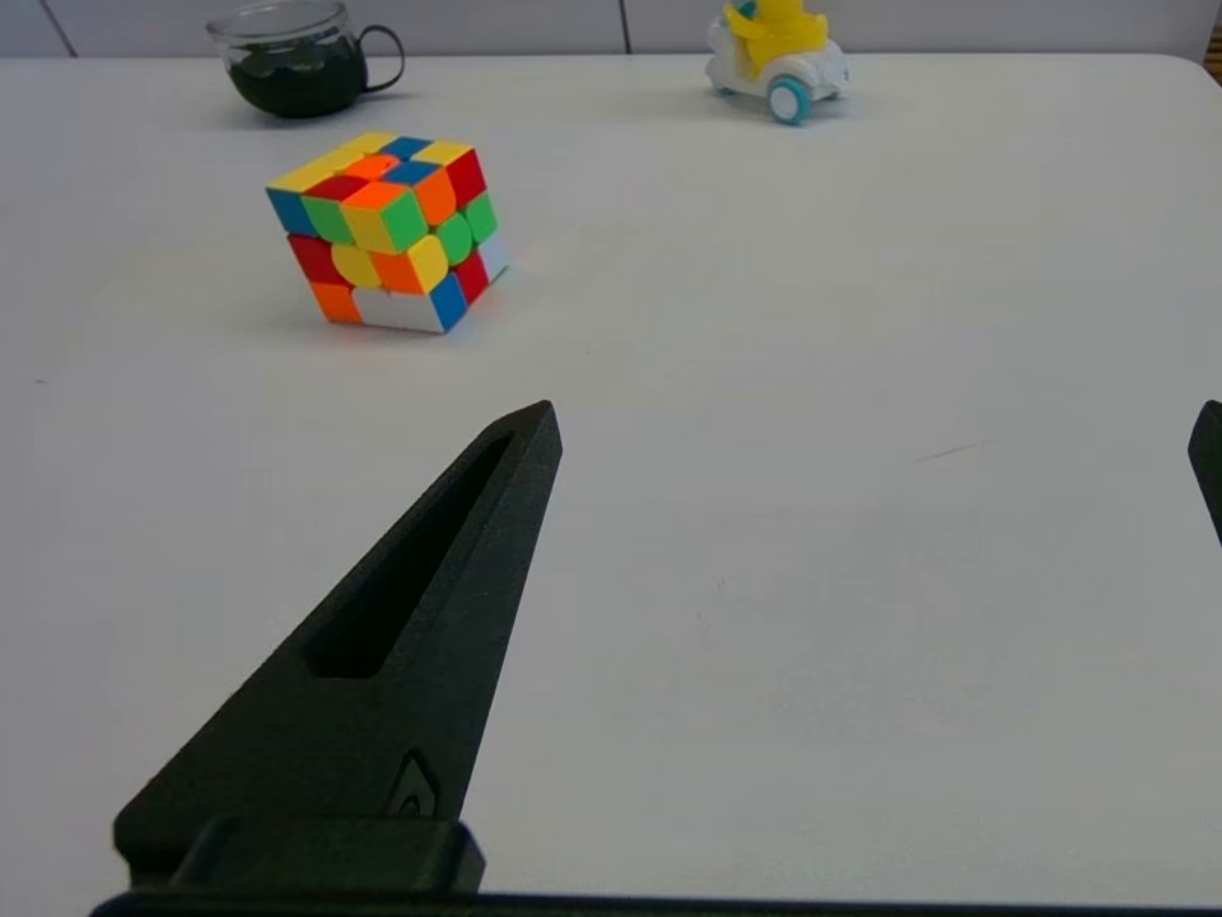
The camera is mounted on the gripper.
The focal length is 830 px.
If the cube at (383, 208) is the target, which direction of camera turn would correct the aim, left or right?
left
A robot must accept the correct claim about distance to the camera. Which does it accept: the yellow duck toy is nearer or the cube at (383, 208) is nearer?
the cube is nearer
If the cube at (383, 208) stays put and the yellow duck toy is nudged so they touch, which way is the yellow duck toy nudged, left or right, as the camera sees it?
left
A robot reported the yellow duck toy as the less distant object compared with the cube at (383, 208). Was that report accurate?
no
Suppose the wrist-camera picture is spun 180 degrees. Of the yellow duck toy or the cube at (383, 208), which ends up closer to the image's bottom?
the yellow duck toy
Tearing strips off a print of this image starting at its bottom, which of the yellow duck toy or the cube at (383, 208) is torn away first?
the cube
